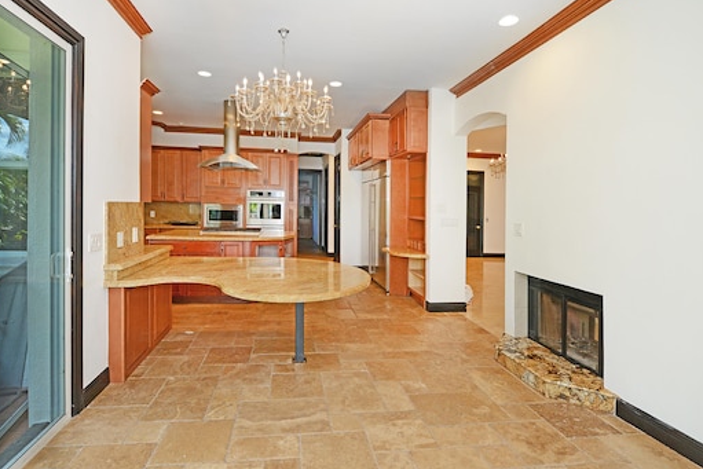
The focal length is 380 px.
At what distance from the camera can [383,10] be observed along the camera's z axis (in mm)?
2951

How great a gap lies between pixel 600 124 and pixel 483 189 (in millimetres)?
8284

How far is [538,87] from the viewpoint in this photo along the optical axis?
11.1 feet

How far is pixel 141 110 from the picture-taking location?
11.6ft

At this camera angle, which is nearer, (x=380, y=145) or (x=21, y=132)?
(x=21, y=132)

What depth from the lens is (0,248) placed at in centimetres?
179

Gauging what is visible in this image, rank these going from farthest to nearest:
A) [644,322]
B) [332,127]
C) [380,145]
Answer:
[332,127] → [380,145] → [644,322]

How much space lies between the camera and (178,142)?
7.46 meters

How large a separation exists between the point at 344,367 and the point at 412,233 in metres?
3.02

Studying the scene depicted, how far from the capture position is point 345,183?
7764 millimetres

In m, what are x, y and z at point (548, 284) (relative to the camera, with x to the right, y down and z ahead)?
(1.69, 0.43, 3.37)

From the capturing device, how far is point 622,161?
2503mm

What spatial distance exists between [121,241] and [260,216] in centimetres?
463

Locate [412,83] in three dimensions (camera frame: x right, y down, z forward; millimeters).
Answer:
(720, -1827, 4650)

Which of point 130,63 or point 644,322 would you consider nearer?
point 644,322

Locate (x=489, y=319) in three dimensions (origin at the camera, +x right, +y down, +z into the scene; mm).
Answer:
(1629, 1018, 4614)

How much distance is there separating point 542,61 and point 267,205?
17.6ft

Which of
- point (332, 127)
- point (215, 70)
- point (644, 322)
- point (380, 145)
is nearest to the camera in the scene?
point (644, 322)

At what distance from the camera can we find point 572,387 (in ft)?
8.63

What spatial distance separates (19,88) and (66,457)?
1.90 m

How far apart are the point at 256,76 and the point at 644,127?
3.78 m

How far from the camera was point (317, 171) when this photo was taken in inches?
480

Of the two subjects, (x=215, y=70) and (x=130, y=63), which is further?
(x=215, y=70)
